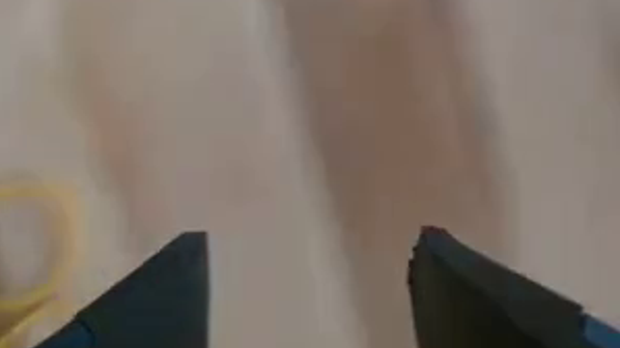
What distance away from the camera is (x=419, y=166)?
170 mm

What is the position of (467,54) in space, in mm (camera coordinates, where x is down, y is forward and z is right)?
(-29, 165, 38)

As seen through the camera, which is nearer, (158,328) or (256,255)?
(158,328)

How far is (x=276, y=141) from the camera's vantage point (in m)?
0.170

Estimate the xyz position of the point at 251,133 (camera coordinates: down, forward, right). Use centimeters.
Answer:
(-1.0, 16.9, -1.5)

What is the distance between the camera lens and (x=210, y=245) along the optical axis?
6.88 inches

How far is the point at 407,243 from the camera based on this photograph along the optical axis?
0.570 ft

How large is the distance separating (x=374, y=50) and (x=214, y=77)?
4.0 cm

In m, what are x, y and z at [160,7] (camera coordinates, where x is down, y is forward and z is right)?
(-0.042, 0.164, -0.037)

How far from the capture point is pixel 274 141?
170mm

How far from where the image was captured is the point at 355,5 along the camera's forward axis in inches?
6.45

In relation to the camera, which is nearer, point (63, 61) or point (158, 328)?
point (158, 328)

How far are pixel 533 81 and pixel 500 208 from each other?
32 mm

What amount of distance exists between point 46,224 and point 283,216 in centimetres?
6.3

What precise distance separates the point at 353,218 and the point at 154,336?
10.8cm

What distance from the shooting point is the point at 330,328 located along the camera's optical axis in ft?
0.583

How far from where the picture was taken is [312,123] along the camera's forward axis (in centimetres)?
16.9

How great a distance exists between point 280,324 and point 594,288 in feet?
0.259

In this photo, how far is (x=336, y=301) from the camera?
0.177 m

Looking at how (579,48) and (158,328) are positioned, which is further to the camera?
(579,48)

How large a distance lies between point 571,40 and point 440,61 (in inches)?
1.22
